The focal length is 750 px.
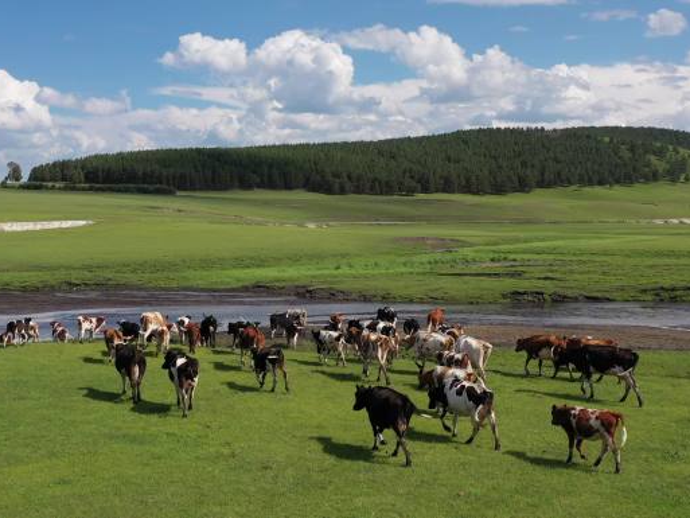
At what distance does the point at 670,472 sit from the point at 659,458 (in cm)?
97

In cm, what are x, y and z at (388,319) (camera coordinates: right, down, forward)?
(216, 305, 3771)

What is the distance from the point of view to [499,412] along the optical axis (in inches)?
820

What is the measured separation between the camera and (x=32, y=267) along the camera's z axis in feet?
210

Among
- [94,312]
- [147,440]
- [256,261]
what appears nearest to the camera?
[147,440]

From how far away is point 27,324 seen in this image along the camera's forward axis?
32.5 m

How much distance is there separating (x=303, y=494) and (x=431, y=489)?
2.54m

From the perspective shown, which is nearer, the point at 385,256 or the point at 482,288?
the point at 482,288

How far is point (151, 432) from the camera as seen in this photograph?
17.8 m

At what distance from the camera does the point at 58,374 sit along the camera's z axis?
77.3ft

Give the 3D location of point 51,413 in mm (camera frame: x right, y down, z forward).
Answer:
(-7581, 4002, 19064)

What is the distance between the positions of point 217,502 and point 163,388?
9.14 meters

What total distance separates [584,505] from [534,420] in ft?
19.1

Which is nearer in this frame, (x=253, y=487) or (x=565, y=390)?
(x=253, y=487)

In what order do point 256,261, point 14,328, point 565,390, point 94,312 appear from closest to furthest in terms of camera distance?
point 565,390
point 14,328
point 94,312
point 256,261

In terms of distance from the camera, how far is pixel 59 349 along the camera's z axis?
28.2 m

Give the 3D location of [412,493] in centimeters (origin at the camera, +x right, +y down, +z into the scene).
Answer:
(131, 457, 1467)

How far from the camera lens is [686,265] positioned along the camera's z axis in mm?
63081

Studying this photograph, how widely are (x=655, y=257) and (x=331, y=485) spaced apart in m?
63.4

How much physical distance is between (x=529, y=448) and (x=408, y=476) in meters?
3.68

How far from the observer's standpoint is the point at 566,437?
18.5 m

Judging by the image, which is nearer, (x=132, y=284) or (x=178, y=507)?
(x=178, y=507)

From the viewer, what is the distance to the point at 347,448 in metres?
17.3
